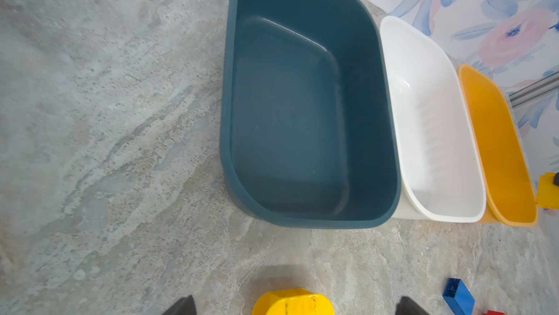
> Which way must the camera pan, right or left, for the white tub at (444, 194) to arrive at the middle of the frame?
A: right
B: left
A
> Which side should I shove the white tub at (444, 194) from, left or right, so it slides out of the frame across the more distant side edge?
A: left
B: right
B
